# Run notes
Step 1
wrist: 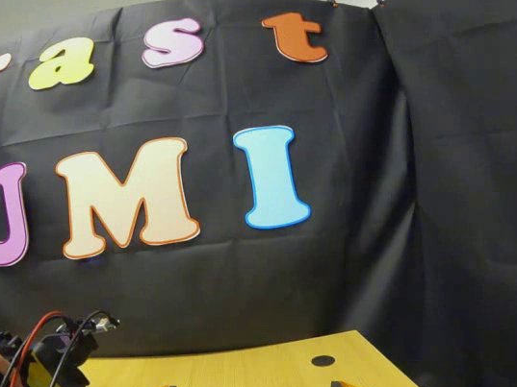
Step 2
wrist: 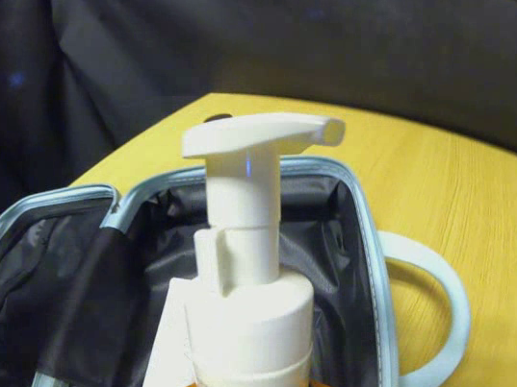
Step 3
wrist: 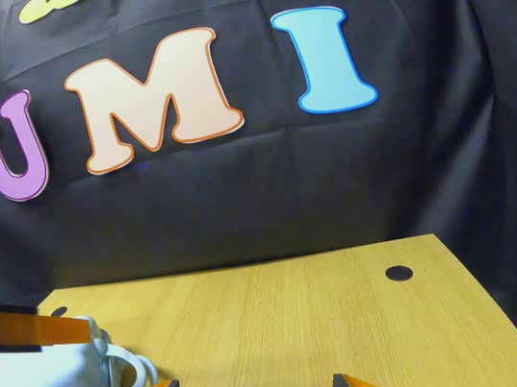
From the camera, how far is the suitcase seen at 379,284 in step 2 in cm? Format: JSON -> {"value_cm": 18.3}
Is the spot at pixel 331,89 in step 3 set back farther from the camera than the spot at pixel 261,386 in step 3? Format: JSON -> {"value": true}
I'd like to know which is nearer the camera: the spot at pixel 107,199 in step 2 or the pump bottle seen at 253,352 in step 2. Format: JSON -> {"value": "pump bottle seen at 253,352 in step 2"}
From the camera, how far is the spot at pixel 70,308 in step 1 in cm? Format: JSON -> {"value_cm": 67.4}
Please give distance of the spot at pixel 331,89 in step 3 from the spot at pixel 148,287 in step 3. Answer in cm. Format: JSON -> {"value_cm": 69.1}
